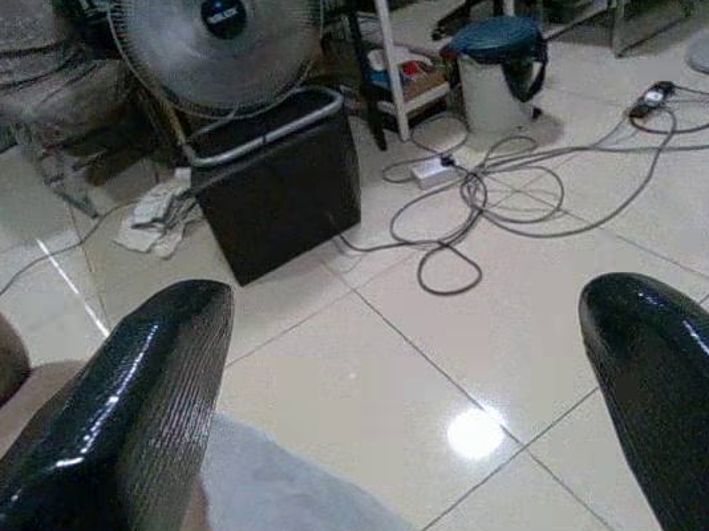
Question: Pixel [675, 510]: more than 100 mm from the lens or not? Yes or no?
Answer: no

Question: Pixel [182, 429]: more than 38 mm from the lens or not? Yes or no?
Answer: yes

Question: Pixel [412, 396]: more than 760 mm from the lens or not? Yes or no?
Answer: yes

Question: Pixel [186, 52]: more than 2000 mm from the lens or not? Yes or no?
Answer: no

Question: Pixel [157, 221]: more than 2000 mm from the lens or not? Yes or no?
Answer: no

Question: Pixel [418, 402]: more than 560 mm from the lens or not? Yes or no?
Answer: yes

